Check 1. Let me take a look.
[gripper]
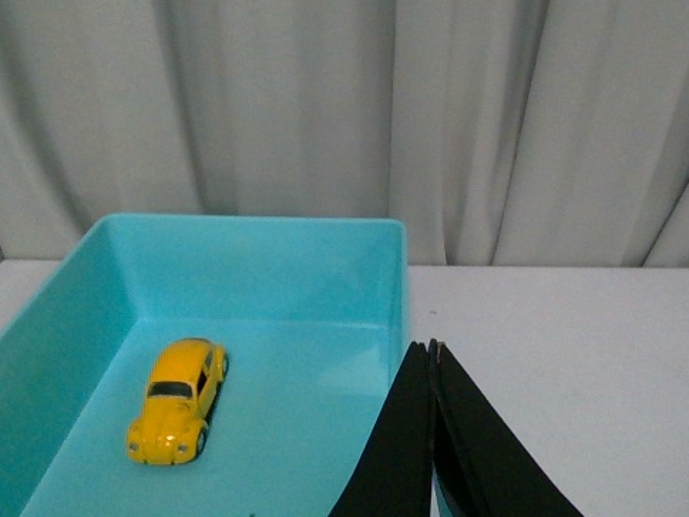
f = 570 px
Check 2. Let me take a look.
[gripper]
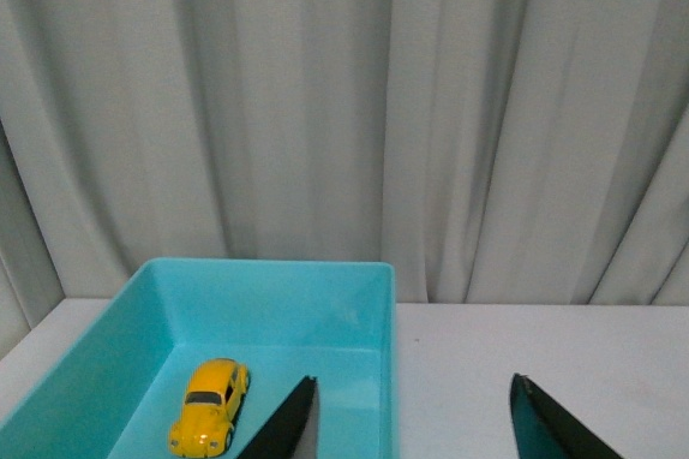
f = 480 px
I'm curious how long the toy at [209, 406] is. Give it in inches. A ruler laid along the toy at [209, 406] would read about 3.5 inches.
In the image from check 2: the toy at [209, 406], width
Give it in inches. From the image, the width of the toy at [209, 406] is estimated at 1.7 inches.
